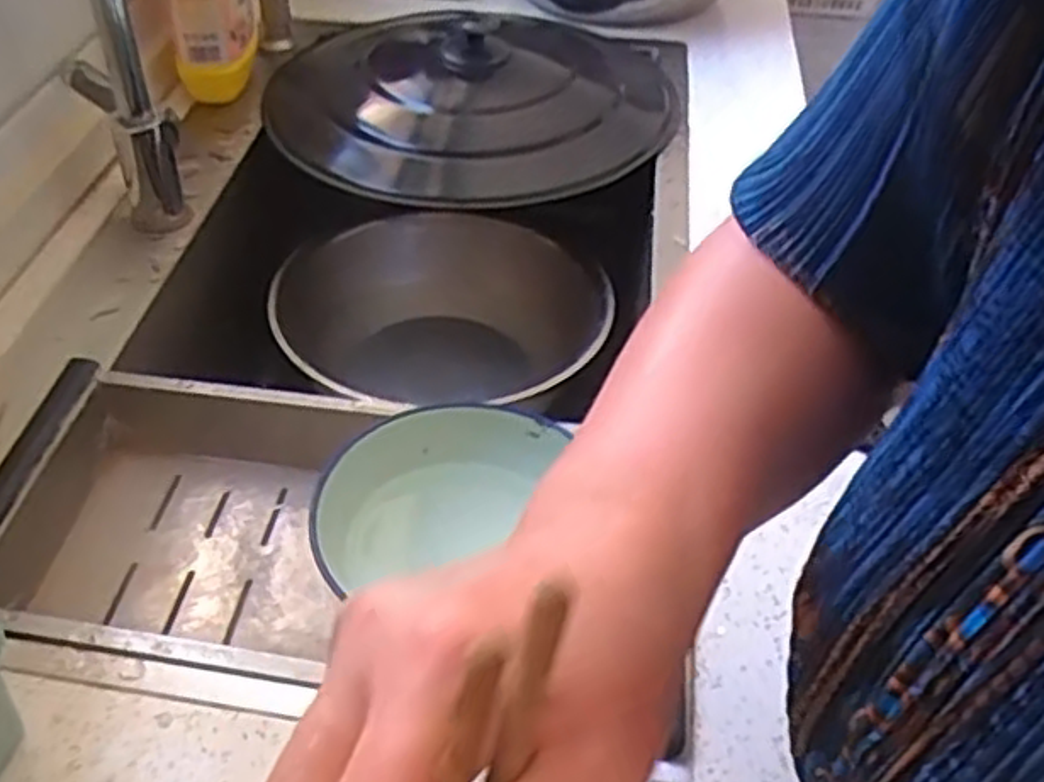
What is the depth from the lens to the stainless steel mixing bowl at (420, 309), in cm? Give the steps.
Edges: (266, 309), (615, 309)
Physical span parallel to the image plane ≈ 31.2 cm
Span in the image = 615 − 266 = 349 px
Focal length ≈ 950 px
Depth = focal length × physical span / span in the image = 950 × 31.2 / 349 = 84.9 cm
